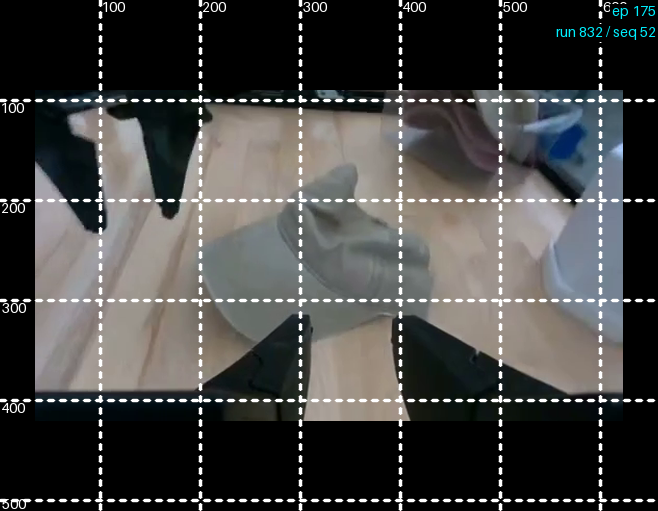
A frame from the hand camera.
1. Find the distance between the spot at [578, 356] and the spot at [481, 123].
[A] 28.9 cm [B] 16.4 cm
A
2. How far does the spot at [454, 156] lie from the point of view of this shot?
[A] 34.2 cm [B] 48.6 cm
B
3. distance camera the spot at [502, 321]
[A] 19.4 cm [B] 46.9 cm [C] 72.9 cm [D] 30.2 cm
D
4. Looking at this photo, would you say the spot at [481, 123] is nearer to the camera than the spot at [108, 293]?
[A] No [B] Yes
A
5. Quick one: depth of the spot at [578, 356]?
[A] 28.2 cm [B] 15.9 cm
A
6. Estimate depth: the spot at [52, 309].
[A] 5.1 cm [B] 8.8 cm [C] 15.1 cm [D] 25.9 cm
D
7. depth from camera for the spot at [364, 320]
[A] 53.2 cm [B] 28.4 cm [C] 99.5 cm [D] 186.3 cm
B
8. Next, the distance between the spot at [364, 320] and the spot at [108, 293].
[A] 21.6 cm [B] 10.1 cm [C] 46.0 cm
A
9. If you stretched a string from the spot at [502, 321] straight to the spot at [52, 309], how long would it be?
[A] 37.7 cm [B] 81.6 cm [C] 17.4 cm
A
